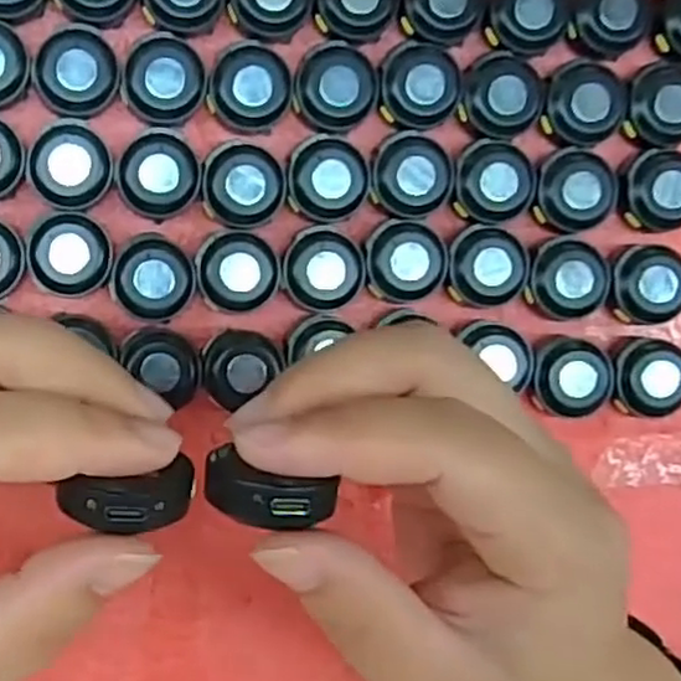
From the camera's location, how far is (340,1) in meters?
0.293

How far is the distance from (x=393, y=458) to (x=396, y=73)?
0.174m

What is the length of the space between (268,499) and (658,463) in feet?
0.720

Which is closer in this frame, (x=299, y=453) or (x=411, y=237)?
(x=299, y=453)

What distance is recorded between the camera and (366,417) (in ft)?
0.572

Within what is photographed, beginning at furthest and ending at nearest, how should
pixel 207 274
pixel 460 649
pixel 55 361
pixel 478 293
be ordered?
pixel 478 293 > pixel 207 274 > pixel 460 649 > pixel 55 361

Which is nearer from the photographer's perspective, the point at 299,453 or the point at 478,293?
the point at 299,453

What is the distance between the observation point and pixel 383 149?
30.4 cm

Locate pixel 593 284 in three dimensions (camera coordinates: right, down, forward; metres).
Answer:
(0.088, -0.020, 0.322)

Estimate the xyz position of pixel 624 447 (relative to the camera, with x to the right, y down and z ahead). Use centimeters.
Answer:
(10.4, 4.1, 34.2)

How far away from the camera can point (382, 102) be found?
303 mm

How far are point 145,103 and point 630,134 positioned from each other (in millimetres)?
179

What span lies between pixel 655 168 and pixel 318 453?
0.212m

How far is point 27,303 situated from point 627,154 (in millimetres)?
228

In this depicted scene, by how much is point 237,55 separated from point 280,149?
37mm

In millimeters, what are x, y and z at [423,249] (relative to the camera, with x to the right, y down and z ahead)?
(27, -32, 304)

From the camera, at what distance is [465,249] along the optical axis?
12.22 inches

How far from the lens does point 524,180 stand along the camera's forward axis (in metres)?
0.316

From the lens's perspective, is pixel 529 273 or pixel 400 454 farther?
pixel 529 273

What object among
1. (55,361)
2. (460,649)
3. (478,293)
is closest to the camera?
(55,361)

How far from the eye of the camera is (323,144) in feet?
0.965

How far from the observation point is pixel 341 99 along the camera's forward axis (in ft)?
0.960

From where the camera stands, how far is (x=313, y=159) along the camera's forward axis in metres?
0.292
